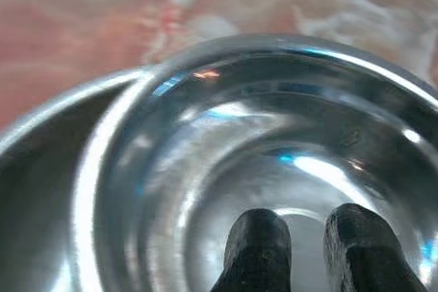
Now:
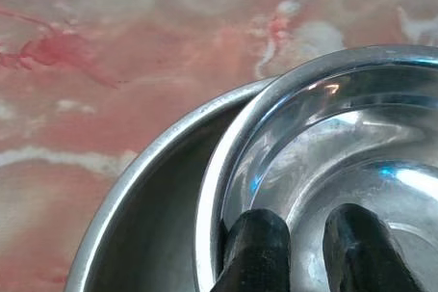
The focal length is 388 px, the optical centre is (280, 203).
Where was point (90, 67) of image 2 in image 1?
out of view
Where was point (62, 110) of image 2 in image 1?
out of view
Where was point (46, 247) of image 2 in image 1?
out of view
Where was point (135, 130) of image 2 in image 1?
[0, 120]
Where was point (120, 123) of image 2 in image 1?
out of view
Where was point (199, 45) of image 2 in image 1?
[81, 33]
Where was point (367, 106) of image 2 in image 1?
[247, 95]
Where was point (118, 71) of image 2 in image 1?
out of view
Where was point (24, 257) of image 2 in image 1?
out of view
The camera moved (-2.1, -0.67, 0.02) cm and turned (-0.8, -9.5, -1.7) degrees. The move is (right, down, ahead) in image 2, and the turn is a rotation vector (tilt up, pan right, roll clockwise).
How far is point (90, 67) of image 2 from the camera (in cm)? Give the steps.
In image 1: out of view, so can't triangulate
Depth: about 18.8 cm
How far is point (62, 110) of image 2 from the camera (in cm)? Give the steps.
In image 1: out of view, so can't triangulate
Depth: about 17.4 cm
